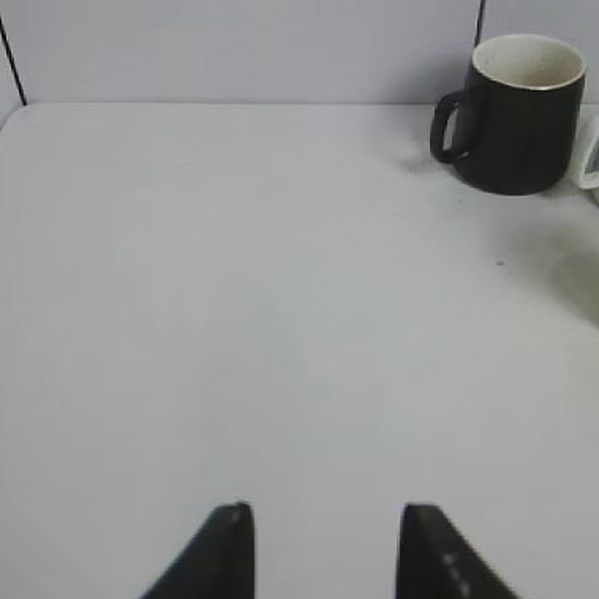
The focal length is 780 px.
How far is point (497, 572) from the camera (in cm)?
37.8
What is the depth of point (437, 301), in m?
0.51
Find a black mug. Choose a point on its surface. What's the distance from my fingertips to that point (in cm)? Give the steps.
Where the fingertips would meet: at (324, 582), depth ≈ 12.0 cm
Black mug: at (519, 101), depth ≈ 53.8 cm
Forward = object depth - fingertip depth = 53.8 - 12.0 = 41.8 cm
Right of the fingertips ≈ 14.3 cm
Down from the fingertips ≈ -20.8 cm
Total distance = √(forward² + right² + down²) = √(41.8² + 14.3² + (-20.8)²) = 48.8 cm
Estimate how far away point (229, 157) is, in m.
0.63
